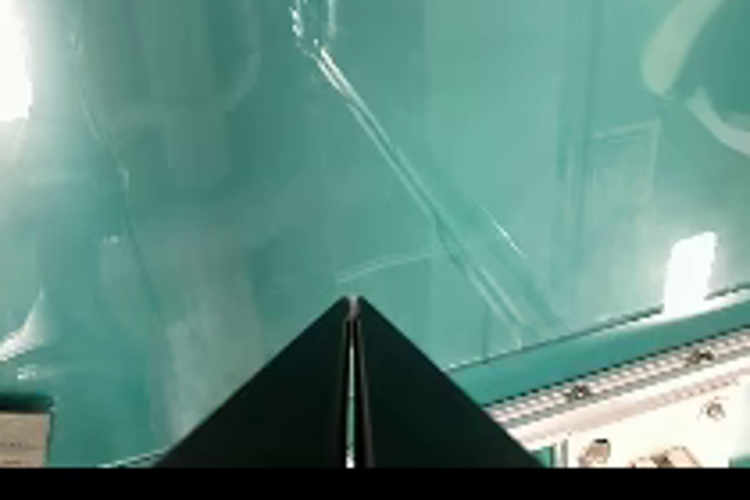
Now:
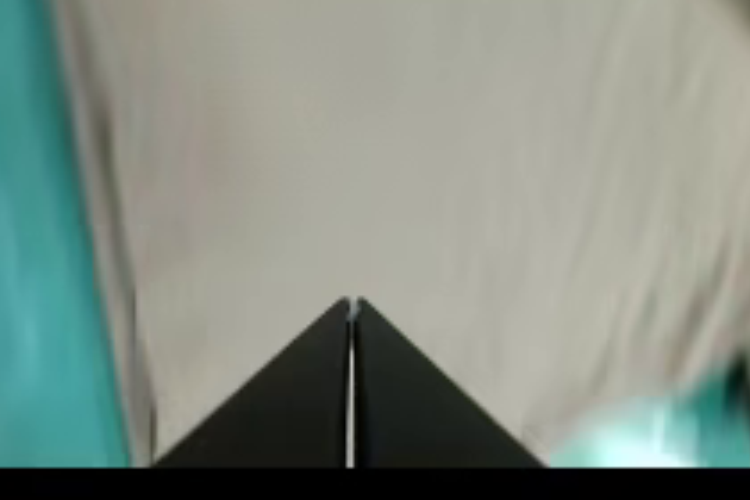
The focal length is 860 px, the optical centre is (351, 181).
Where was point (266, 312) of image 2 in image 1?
out of view
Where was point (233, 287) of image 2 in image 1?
out of view
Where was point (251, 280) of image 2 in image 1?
out of view
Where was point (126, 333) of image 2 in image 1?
out of view
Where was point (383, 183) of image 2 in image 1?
out of view
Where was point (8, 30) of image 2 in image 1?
out of view
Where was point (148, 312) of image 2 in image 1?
out of view
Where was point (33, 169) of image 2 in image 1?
out of view
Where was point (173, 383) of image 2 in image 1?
out of view
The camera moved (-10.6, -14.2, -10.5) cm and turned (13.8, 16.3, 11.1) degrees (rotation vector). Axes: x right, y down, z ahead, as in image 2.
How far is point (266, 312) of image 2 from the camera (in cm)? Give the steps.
Match in image 1: out of view, so can't triangulate
Estimated depth ≈ 32.9 cm
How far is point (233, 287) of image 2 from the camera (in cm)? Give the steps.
Match in image 1: out of view, so can't triangulate
Estimated depth ≈ 31.9 cm
